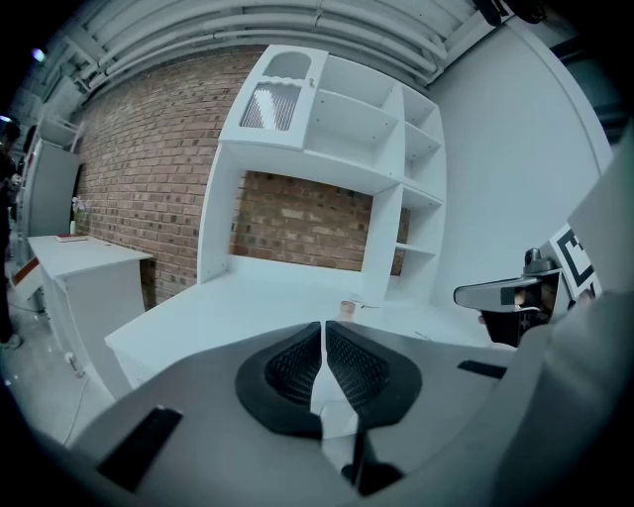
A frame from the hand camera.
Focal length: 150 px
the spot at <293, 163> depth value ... 55 cm.
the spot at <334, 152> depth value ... 70 cm.
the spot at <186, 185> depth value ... 64 cm.
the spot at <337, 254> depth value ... 84 cm.
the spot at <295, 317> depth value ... 38 cm.
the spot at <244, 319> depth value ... 32 cm.
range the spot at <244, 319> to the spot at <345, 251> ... 64 cm.
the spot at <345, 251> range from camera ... 84 cm.
